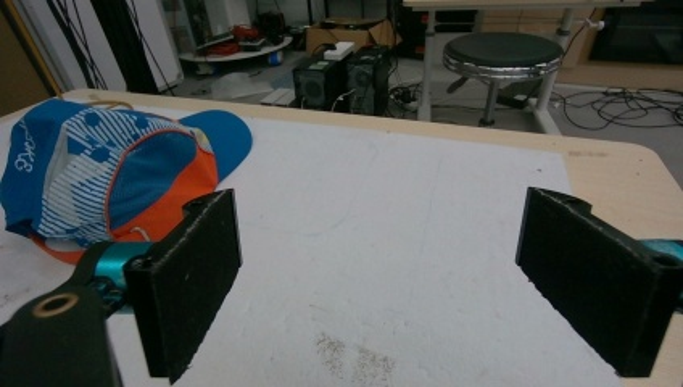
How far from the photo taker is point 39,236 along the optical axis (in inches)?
10.70

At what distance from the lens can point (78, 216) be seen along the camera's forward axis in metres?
0.254

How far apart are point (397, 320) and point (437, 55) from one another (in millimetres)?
2724

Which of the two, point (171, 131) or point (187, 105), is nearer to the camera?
point (171, 131)

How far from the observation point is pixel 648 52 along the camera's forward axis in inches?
78.04

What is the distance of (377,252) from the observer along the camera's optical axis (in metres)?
0.282

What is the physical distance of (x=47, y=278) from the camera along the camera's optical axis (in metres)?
0.279

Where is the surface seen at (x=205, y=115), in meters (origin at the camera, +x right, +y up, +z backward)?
(-0.182, 0.103, -0.466)

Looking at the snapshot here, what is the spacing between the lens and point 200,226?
3.14 inches

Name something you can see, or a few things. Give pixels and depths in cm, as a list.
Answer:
- cap [105,176]: 26.2 cm

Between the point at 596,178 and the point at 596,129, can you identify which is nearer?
the point at 596,178

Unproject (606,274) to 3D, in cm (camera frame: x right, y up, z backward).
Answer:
(5.4, -1.7, -7.1)

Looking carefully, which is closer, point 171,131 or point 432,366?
point 432,366

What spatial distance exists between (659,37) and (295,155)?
8.176ft

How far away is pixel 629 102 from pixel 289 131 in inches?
90.10

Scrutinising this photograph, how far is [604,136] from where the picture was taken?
167.1cm

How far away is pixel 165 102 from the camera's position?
0.580 m

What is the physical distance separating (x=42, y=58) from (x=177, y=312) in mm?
2210
